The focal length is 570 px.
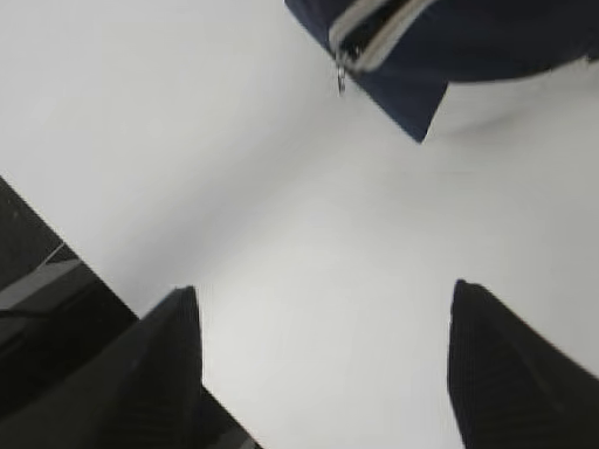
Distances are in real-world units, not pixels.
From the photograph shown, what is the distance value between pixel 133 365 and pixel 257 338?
12.41 inches

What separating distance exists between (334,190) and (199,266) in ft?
0.354

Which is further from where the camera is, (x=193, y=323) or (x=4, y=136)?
(x=4, y=136)

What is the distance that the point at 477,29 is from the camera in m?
0.193

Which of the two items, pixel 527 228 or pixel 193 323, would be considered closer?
pixel 193 323

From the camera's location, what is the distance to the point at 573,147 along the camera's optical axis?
0.372m

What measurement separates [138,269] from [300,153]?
139 mm

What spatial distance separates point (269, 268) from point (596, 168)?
0.227 metres

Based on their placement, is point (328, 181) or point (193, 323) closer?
point (193, 323)

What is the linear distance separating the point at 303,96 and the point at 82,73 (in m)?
0.161

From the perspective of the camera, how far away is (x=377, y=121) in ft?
1.281

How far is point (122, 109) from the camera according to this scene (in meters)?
0.416

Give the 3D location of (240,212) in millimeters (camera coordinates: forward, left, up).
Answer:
(402, 41, 9)

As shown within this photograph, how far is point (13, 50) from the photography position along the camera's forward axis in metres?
0.428

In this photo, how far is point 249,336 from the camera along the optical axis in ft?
1.311

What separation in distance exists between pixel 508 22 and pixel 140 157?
0.288 m

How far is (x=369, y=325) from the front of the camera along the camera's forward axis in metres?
0.388

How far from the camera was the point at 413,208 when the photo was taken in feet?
1.265

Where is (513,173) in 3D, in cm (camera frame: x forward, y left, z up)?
(37.7, -14.3, 3.4)

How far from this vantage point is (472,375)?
105mm

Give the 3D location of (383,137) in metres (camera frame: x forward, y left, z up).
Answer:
(0.390, -0.057, 0.060)
